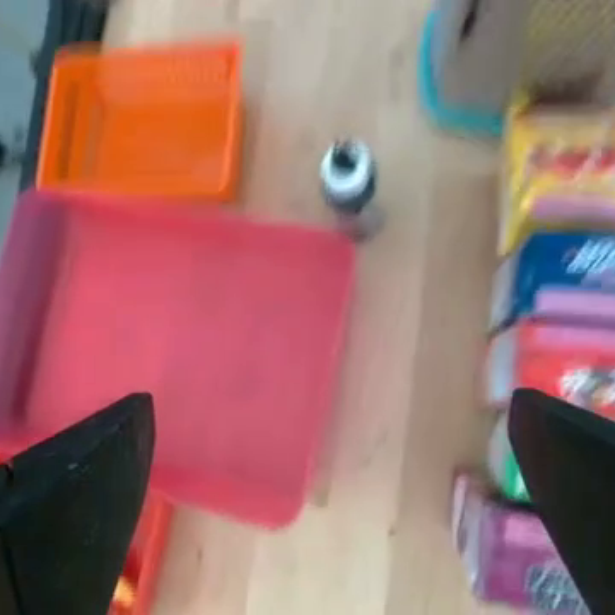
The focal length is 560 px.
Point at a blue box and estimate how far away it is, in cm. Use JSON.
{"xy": [598, 279], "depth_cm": 25.7}
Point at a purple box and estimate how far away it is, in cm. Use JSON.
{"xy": [515, 564], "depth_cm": 24.2}
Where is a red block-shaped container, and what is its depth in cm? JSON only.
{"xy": [180, 304], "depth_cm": 43.0}
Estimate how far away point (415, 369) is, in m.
0.383
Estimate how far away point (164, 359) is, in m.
0.425
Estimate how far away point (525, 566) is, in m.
0.241
